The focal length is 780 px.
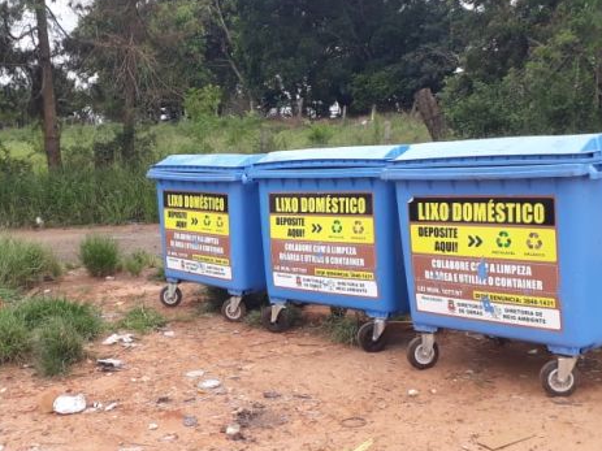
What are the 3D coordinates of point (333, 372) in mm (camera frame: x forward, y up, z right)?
(4567, -864, 190)

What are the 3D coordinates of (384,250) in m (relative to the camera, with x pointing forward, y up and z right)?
(4.78, -0.15, 0.51)

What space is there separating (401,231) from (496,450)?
1.54 metres

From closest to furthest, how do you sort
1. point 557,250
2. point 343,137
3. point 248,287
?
1. point 557,250
2. point 248,287
3. point 343,137

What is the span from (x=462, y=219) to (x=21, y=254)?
15.2 feet

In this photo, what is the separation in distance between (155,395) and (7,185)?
398 inches

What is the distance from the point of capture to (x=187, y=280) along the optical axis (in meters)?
6.12

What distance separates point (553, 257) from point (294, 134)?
672 inches

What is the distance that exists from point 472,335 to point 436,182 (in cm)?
130

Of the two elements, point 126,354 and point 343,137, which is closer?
point 126,354

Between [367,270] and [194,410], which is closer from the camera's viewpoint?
[194,410]

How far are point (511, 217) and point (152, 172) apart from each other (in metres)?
3.22

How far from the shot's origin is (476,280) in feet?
13.8

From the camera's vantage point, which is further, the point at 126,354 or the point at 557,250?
the point at 126,354

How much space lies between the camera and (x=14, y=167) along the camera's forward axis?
48.2 ft

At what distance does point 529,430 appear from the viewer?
364cm

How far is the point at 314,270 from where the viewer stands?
5135mm

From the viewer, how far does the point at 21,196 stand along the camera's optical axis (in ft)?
43.3

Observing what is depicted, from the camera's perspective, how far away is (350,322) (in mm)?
5291

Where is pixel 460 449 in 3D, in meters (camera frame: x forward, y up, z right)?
(3.51, -1.00, 0.72)

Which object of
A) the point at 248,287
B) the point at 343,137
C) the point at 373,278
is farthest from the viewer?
the point at 343,137

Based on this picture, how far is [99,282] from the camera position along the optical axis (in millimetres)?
7471

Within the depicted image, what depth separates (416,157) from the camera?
14.5ft
